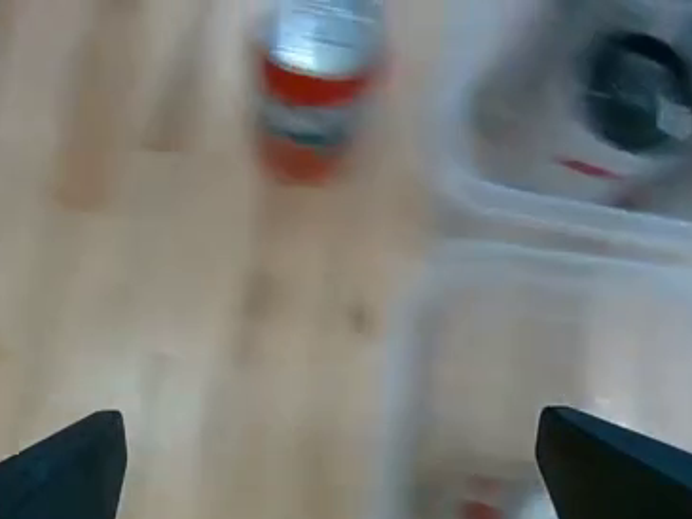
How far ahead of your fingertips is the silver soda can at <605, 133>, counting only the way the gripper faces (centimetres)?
The silver soda can at <605, 133> is 16 centimetres ahead.
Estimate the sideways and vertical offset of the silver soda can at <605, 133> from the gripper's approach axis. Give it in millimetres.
Aligning the claw with the silver soda can at <605, 133> in the tool frame takes 117 millimetres to the right and 47 millimetres up.
